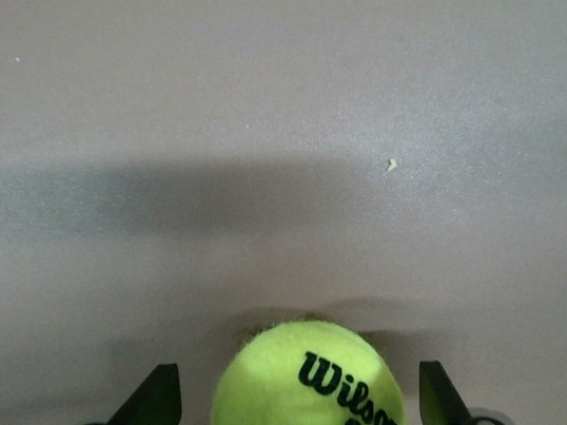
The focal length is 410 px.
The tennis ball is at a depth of 12 centimetres.
